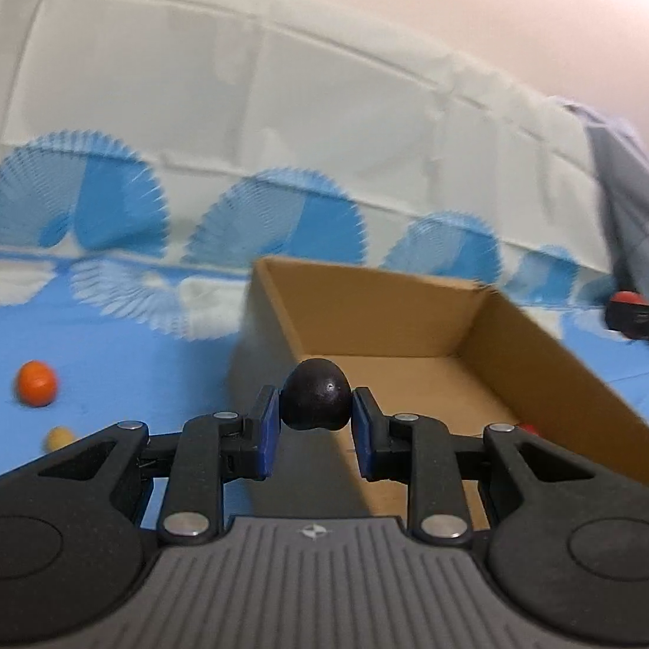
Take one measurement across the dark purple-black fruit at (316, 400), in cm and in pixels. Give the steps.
Physical span: about 2.4 cm
Edge pixels: (316, 358), (316, 428)
Span in the image = 428 - 358 = 70 px
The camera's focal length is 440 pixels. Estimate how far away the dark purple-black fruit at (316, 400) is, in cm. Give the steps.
Distance from the camera = focal length * physical span / span in the image = 440 * 2.4 / 70 = 15.1 cm
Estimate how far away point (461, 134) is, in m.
0.688
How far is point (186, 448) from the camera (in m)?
0.083
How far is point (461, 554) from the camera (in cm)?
5.3
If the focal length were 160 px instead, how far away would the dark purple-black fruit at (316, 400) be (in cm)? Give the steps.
Distance from the camera = focal length * physical span / span in the image = 160 * 2.4 / 70 = 5.5 cm
